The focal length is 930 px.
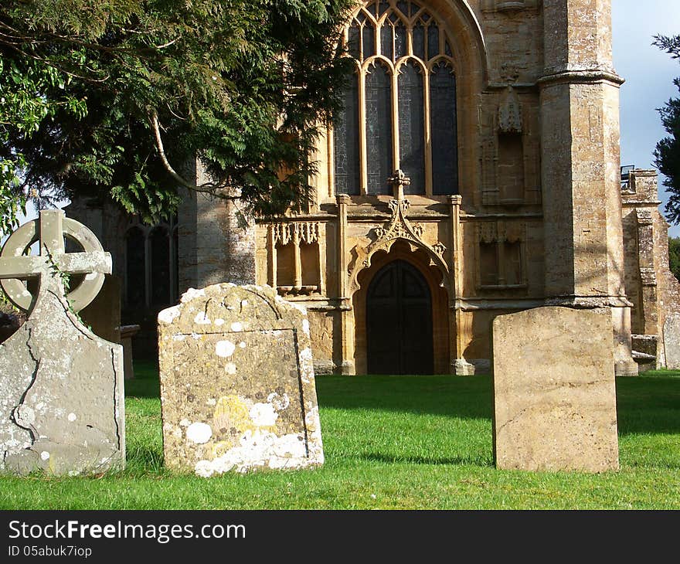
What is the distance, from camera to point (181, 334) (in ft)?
22.5

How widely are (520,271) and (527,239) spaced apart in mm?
725

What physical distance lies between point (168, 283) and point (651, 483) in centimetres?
2080

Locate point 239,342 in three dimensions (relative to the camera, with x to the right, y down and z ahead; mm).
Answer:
(-754, 454, 6961)

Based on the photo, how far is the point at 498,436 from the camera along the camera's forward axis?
23.3 ft

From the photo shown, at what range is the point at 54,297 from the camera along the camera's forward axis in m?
6.96

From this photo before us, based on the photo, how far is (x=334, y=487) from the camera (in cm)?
605

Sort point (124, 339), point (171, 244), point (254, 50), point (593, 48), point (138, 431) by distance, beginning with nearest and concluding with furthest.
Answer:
point (138, 431) < point (254, 50) < point (124, 339) < point (593, 48) < point (171, 244)

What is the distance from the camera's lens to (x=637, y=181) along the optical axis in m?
28.7

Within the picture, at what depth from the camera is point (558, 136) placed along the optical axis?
64.7 feet

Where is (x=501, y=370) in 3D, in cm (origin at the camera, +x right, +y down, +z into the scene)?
(124, 68, 712)

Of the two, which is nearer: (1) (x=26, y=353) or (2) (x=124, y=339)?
(1) (x=26, y=353)

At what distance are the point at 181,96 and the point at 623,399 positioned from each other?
7.48 m

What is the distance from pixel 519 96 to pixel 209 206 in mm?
7326

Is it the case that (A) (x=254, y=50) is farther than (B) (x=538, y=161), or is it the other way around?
(B) (x=538, y=161)

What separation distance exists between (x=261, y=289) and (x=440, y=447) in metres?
2.62

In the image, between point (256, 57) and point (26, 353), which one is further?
point (256, 57)

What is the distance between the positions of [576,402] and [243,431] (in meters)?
2.55

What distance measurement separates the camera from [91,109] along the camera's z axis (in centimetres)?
1276

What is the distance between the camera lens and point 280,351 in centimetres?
701

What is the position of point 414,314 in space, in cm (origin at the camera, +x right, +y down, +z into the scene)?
(171, 75, 2131)

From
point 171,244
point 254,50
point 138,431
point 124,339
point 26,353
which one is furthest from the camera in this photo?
point 171,244
